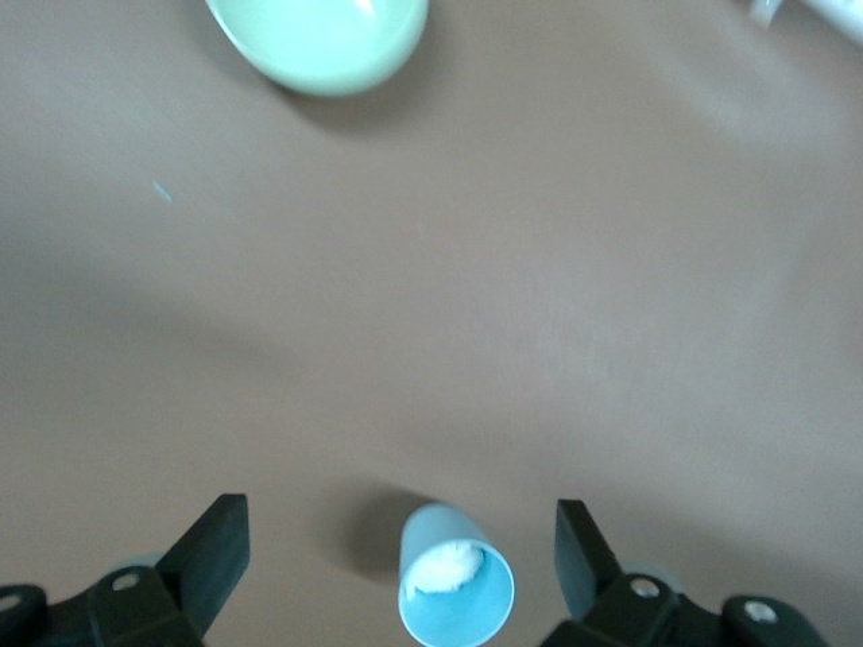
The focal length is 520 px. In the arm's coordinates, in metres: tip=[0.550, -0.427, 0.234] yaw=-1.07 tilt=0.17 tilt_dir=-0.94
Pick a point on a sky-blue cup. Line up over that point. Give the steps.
Sky-blue cup: at (460, 619)
Spot straight below the gripper: (370, 392)
Gap right in the picture ~ 0.052 m
Gap up in the picture ~ -0.142 m
Picture right, in the arm's axes = (cos(yaw), sin(yaw)) = (cos(-1.07), sin(-1.07)) = (0.480, -0.877)
Picture up, in the arm's axes = (-sin(yaw), cos(yaw)) = (0.877, 0.480)
Move = gap right * picture right + gap up * picture up = 0.052 * (0.480, -0.877) + (-0.142) * (0.877, 0.480) = (-0.100, -0.114) m
New position = tip + move = (0.550, -0.427) + (-0.100, -0.114) = (0.450, -0.541) m
Distance to move = sqrt((-0.100)**2 + (-0.114)**2) = 0.152 m
Lined up before moving (within 0.02 m)? 0.152 >= 0.02, so no
